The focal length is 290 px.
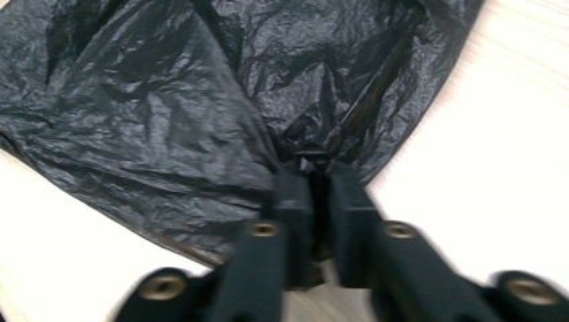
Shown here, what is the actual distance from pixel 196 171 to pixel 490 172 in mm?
126

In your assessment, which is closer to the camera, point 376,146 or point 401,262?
point 401,262

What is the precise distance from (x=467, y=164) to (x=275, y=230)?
4.06 inches

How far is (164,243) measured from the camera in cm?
11.2

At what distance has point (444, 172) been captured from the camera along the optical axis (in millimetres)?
128

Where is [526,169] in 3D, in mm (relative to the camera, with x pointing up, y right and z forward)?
(-4, 105, 126)

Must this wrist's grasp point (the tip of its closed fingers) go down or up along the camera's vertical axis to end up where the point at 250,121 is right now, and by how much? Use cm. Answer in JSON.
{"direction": "up", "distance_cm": 2.4}

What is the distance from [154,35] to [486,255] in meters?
0.20

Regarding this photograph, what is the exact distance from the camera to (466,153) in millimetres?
131

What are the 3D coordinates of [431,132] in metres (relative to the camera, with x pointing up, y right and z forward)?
(0.012, 0.062, 0.122)

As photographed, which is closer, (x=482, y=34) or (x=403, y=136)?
(x=403, y=136)

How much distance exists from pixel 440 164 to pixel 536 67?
7.3cm

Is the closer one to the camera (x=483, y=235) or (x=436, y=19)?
(x=483, y=235)

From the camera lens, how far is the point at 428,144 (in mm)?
120

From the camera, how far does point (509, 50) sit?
0.15 metres

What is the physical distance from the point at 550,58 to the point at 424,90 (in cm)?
8.0

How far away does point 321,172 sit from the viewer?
10.3 centimetres

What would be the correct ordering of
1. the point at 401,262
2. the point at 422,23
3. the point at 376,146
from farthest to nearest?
the point at 422,23 → the point at 376,146 → the point at 401,262

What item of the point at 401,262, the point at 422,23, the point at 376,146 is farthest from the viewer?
the point at 422,23

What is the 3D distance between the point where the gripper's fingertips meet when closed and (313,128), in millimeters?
21

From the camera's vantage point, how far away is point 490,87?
142mm

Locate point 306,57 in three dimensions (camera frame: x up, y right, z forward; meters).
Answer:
(0.049, 0.011, 0.139)

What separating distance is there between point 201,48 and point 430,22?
118 millimetres

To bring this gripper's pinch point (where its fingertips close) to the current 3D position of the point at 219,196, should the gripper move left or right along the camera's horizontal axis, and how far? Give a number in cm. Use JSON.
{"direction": "left", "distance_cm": 3.4}

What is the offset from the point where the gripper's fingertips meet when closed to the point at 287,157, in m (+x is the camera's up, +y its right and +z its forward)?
(0.008, -0.007, 0.004)

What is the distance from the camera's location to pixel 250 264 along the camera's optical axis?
0.192 ft

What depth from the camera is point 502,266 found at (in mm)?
112
